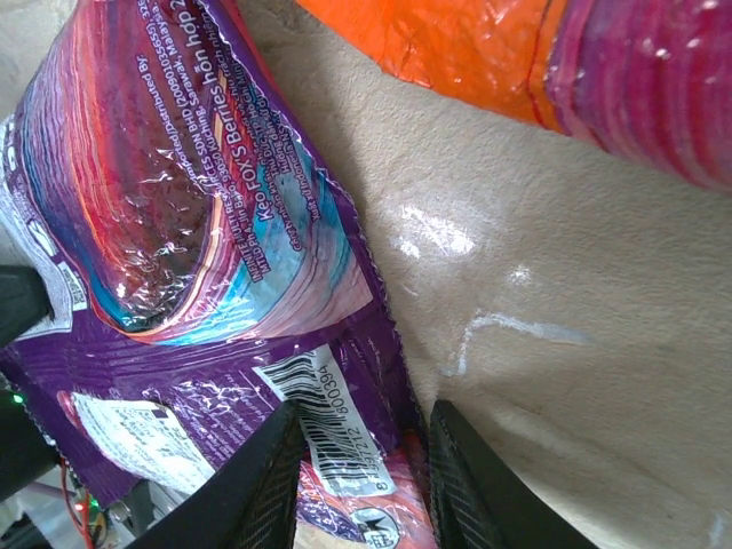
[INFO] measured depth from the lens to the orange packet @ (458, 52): 2.1 inches
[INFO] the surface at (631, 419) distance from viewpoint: 2.8 inches
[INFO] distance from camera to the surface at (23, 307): 4.9 inches
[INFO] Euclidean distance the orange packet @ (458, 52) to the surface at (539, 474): 3.0 inches
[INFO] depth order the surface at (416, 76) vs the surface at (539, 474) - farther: The surface at (539, 474)
